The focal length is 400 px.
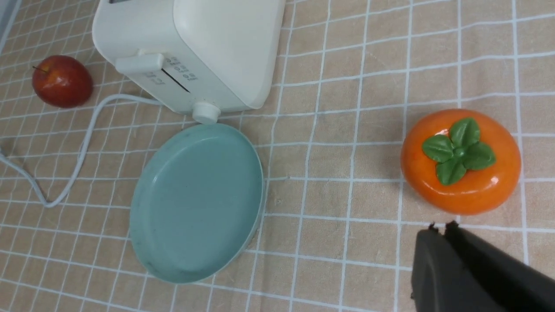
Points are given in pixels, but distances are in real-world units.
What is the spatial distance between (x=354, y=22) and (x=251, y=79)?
0.481 feet

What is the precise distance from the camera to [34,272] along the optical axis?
1.922ft

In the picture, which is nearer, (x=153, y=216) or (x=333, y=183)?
(x=333, y=183)

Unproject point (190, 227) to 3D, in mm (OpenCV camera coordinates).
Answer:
(-102, 84, 464)

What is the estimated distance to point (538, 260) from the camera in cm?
30.0

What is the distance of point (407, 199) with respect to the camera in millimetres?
366

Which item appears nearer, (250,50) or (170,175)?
(250,50)

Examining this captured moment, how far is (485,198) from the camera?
0.959 ft

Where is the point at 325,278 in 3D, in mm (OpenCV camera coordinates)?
(46, 117, 376)

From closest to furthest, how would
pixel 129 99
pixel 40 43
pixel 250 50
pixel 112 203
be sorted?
pixel 250 50 → pixel 112 203 → pixel 129 99 → pixel 40 43

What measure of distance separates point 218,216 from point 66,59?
383 mm

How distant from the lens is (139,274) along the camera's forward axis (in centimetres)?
48.7

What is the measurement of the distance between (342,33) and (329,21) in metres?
0.03

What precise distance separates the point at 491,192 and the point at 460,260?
9.03 inches

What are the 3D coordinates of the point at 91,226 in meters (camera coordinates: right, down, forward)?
(-0.261, 0.099, 0.562)

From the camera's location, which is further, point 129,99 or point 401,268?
point 129,99

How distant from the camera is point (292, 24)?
20.56 inches

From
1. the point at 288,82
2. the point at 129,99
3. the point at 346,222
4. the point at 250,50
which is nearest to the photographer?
the point at 346,222

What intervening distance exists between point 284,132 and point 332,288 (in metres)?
0.18

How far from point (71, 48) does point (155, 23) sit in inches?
19.95

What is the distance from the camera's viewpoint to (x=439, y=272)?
0.09m

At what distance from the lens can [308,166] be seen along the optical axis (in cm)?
42.9

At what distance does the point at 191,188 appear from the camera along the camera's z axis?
1.585 feet
